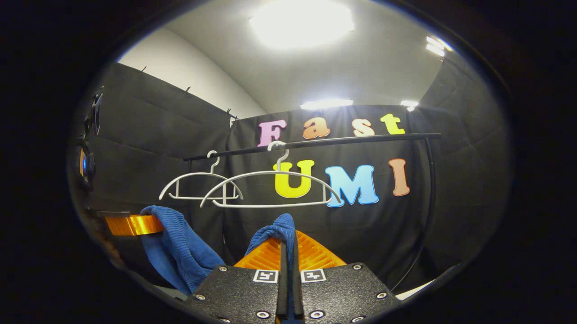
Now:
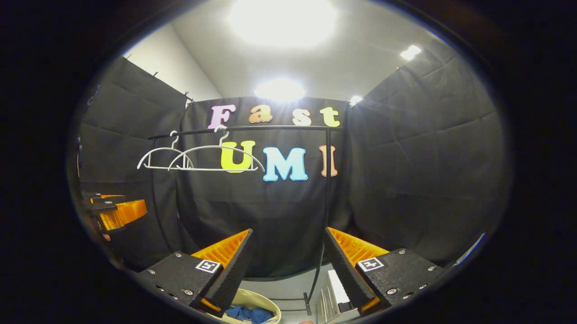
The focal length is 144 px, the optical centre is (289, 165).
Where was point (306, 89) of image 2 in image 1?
[354, 98]
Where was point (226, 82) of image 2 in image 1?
[269, 96]
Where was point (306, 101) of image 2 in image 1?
[363, 109]
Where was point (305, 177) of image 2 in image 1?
[376, 199]
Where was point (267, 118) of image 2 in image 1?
[325, 132]
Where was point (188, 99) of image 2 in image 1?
[232, 116]
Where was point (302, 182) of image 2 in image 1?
[372, 206]
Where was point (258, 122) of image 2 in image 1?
[314, 138]
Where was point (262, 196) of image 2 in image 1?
[325, 224]
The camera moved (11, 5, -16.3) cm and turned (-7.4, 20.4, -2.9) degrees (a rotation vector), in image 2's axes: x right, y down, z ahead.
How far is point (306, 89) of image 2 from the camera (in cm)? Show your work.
Match in image 1: (354, 98)
Lens distortion: too large to triangulate
Depth by eye: about 275.7 cm
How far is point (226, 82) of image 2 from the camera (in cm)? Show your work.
Match in image 1: (269, 96)
Lens distortion: too large to triangulate
Depth by eye: about 229.1 cm
